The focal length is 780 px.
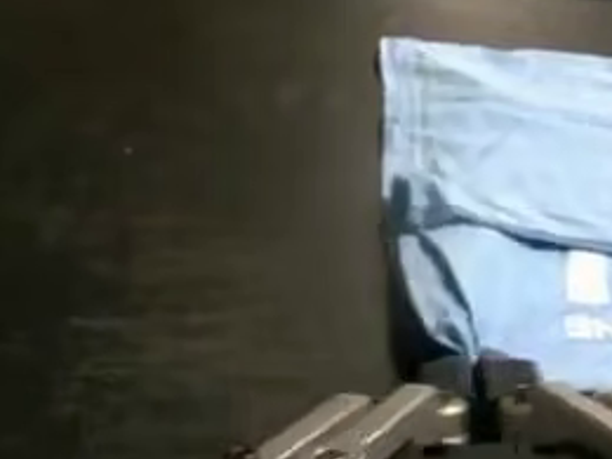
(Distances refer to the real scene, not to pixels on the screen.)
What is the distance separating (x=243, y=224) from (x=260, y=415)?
9.0 centimetres

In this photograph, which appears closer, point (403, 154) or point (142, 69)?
point (403, 154)

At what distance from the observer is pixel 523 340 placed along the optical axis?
253 mm

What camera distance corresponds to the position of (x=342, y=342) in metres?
0.233

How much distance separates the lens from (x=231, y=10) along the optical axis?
1.546 feet

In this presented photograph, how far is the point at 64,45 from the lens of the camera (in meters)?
0.406

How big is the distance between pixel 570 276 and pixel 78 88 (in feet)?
0.759

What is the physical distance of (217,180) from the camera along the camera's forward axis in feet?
1.008

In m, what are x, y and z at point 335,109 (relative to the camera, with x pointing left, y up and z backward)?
(-0.015, 0.057, -0.368)

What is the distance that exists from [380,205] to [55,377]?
0.133 m

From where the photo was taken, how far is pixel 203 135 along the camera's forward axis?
1.109ft

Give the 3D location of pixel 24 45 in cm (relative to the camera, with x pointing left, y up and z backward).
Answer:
(13.4, 9.0, -40.2)

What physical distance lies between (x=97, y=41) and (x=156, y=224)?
0.569ft

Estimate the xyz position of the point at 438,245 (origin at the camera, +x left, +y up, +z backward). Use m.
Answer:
(-0.046, -0.006, -0.264)

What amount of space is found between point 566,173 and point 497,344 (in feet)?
0.355

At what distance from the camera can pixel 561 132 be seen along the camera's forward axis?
0.355m

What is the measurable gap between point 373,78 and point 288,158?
0.099 metres

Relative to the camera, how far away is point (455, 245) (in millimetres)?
270

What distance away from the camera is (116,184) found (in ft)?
0.983

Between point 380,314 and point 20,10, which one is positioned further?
point 20,10

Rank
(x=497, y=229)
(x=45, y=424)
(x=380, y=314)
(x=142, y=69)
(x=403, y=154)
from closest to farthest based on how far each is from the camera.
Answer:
(x=45, y=424) → (x=380, y=314) → (x=497, y=229) → (x=403, y=154) → (x=142, y=69)

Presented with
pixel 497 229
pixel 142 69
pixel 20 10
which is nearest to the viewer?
pixel 497 229
